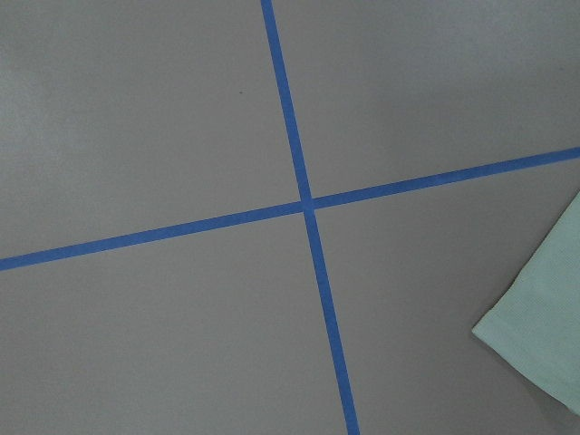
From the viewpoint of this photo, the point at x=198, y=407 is 356 millimeters away.
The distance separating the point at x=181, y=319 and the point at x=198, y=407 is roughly 75 millimeters.
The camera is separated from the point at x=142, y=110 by 382 millimeters.
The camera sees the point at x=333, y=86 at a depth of 386 millimeters.
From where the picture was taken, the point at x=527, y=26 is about 393 millimeters away.
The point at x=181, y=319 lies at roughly 363 millimeters from the camera.
